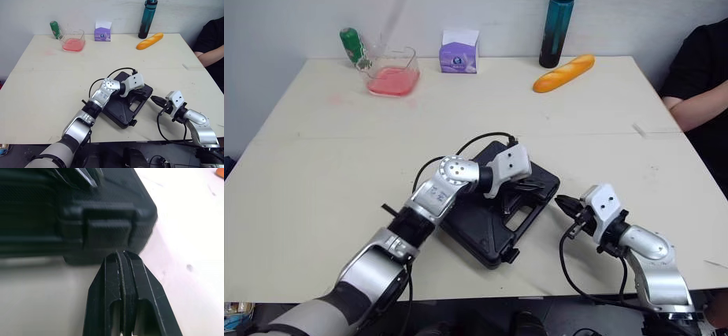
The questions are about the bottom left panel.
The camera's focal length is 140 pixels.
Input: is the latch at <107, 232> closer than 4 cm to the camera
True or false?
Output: False
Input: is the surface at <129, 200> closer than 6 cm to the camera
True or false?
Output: False
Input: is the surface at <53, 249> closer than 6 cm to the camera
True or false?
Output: False
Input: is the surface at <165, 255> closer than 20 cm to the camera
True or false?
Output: True
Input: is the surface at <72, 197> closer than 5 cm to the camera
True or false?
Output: False
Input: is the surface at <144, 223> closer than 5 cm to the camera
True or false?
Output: False
